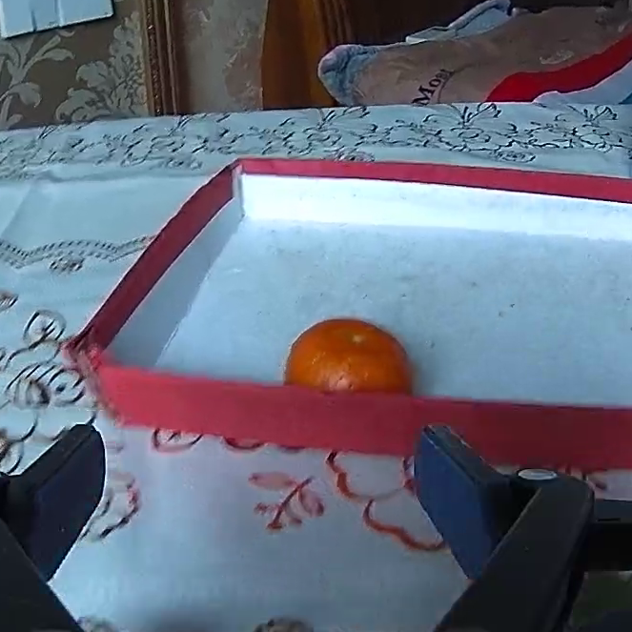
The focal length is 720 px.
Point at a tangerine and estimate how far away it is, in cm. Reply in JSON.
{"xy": [344, 354], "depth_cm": 23.0}
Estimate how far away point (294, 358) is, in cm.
23.5
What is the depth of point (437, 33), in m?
1.33
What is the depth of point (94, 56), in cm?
96.7
